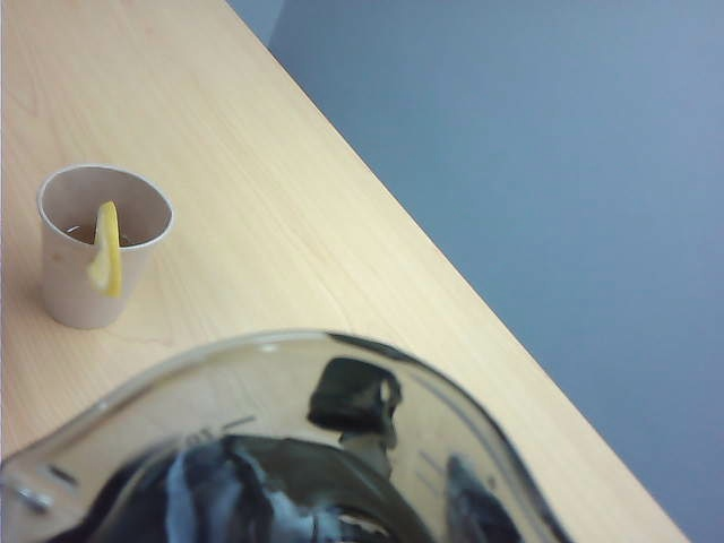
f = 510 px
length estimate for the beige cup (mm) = 108
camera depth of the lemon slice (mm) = 279
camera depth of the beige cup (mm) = 326
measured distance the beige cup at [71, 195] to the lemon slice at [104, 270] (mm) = 81
